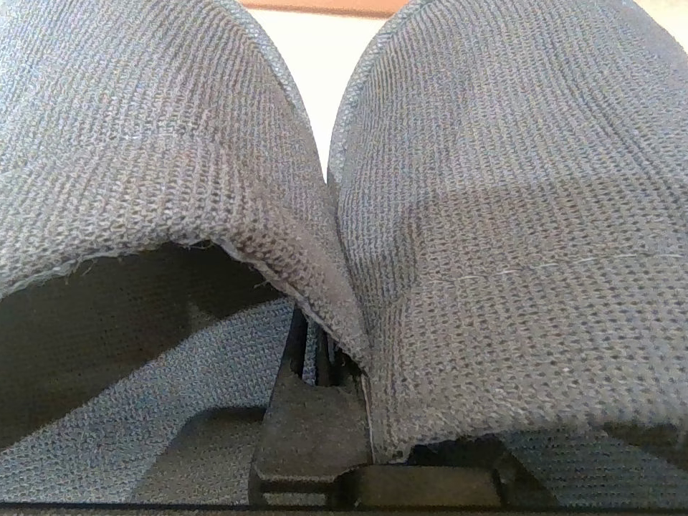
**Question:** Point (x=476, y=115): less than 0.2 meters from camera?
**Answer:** yes

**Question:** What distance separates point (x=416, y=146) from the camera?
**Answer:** That's 0.10 meters.

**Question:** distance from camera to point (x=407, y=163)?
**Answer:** Roughly 0.10 meters from the viewpoint.

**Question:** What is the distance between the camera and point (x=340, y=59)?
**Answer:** I'd say 0.60 meters.

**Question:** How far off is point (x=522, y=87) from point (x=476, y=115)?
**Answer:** I'd say 0.01 meters.

